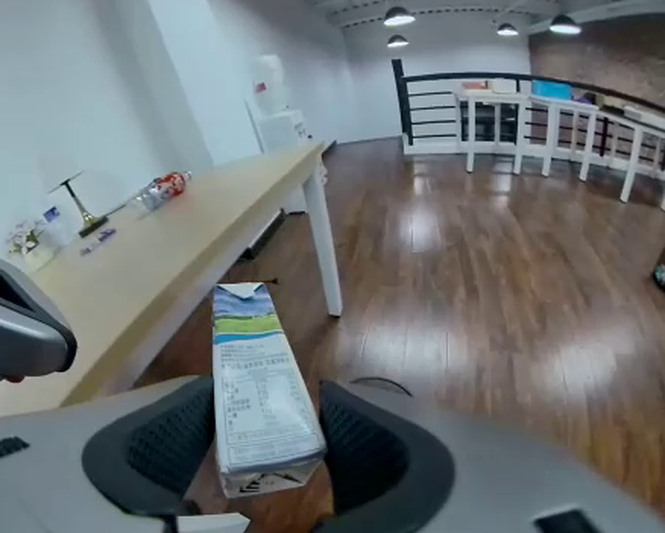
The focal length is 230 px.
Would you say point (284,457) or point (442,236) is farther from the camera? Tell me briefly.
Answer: It would be point (442,236).
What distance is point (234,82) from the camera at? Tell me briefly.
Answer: 1.19 metres from the camera.
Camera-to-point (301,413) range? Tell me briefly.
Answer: I'd say 0.08 metres.
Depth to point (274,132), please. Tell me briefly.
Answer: Its depth is about 1.56 metres.
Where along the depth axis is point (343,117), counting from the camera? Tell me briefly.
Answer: 4.05 metres or so.
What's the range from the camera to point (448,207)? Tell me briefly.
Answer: About 1.72 metres.
